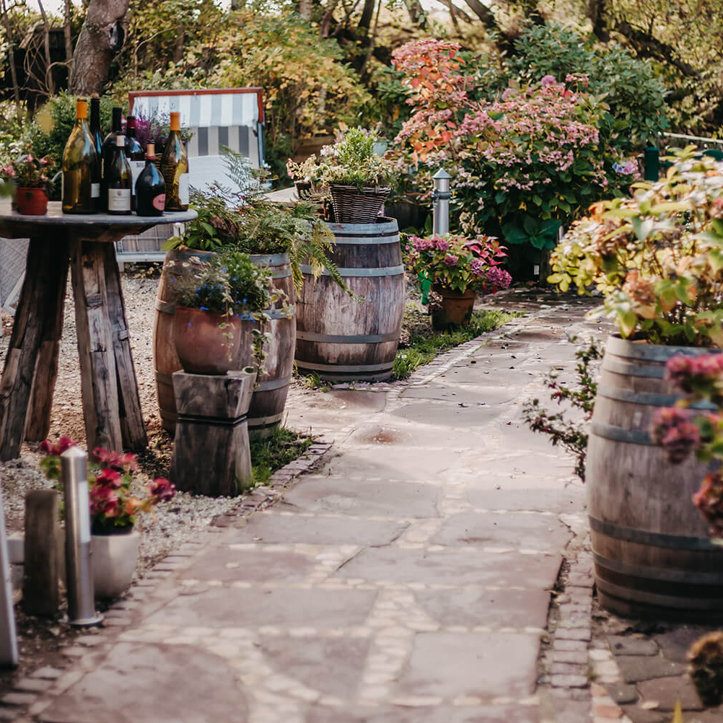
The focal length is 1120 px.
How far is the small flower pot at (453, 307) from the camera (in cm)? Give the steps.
Endpoints: (447, 286), (447, 329)
Physical size ≈ 28.2 cm
Size in pixels = 329 - 286 = 43 px
Distance from the camera = focal length * physical size / size in pixels = 1120 * 28.2 / 43 = 734.5 cm
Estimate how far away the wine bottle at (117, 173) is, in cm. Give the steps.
Endpoints: (118, 134), (118, 213)
Physical size ≈ 28.9 cm
Size in pixels = 213 - 134 = 79 px
Distance from the camera = focal length * physical size / size in pixels = 1120 * 28.9 / 79 = 409.7 cm
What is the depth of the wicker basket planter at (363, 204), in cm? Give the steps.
Endpoints: (330, 190), (388, 194)
Physical size ≈ 30.0 cm
Size in pixels = sqrt((388 - 330)^2 + (194 - 190)^2) = 58 px
Distance from the camera = focal length * physical size / size in pixels = 1120 * 30.0 / 58 = 579.3 cm
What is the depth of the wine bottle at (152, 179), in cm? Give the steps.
Endpoints: (150, 143), (149, 215)
Physical size ≈ 26.8 cm
Size in pixels = sqrt((150 - 149)^2 + (215 - 143)^2) = 72 px
Distance from the camera = focal length * physical size / size in pixels = 1120 * 26.8 / 72 = 416.9 cm
